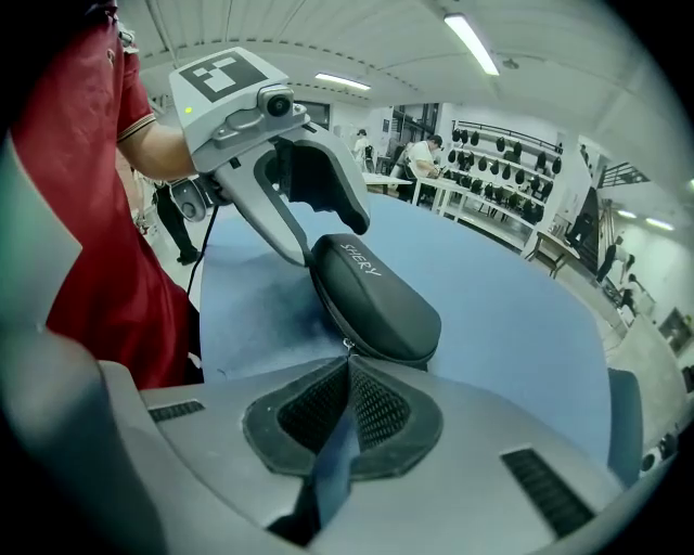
[request] How far off is the spot at column 335, row 166 from whoever took this picture? Use a full sentence.
[reply] The spot at column 335, row 166 has a depth from the camera of 11.5 cm.
[request] What's the difference between how far the spot at column 223, row 267 is and how far the spot at column 301, row 129 is from the camera? Use a full sentence.
[reply] Seen from the camera, the spot at column 223, row 267 lies further off than the spot at column 301, row 129 by about 9.9 cm.
[request] checking depth order, the spot at column 297, row 359 or the spot at column 400, row 375 nearer the camera? Use a full sentence.
[reply] Between the spot at column 297, row 359 and the spot at column 400, row 375, the one more in the foreground is the spot at column 400, row 375.
[request] From the camera, how far is the spot at column 266, row 298? Use a full sentence.
[reply] The picture puts the spot at column 266, row 298 at a depth of 17.0 cm.
